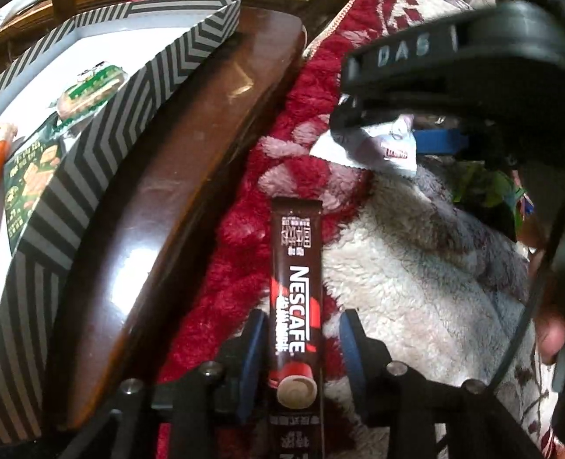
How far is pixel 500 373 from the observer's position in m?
0.11

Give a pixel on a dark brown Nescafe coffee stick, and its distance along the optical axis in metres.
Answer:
(296,297), 0.110 metres

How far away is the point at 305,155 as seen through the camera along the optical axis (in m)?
0.16

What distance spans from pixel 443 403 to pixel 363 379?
27mm

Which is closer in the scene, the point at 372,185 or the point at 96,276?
the point at 96,276

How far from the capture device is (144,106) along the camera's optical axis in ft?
0.40

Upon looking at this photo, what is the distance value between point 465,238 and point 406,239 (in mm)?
42

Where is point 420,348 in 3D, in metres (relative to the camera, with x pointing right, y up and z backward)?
(0.071, -0.061, -0.115)

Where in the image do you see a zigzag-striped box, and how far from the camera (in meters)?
(100,152), 0.097 meters

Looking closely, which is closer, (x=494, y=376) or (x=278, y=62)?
(x=494, y=376)

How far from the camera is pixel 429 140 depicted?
0.15 m

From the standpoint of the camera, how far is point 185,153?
13.1cm

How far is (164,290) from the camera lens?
0.11 m

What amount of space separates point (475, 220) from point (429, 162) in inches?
2.20

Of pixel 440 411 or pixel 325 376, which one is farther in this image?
pixel 325 376

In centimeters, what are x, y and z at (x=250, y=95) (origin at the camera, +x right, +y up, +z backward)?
(-2.2, 8.9, -16.2)

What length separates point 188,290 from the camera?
4.88 inches

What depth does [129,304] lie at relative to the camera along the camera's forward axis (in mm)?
95
